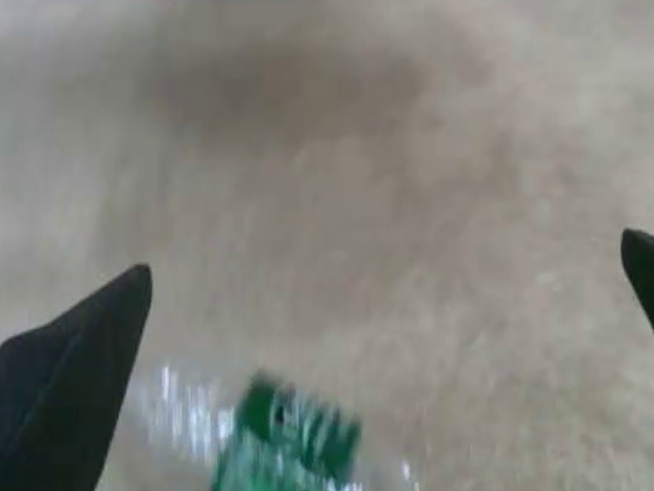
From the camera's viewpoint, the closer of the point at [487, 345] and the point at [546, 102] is the point at [487, 345].
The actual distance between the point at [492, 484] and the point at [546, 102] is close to 28.6 centimetres.
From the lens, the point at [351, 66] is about 49.1 centimetres away.
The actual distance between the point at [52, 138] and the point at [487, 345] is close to 30.3 centimetres.
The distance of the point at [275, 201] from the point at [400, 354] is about 11.6 centimetres.
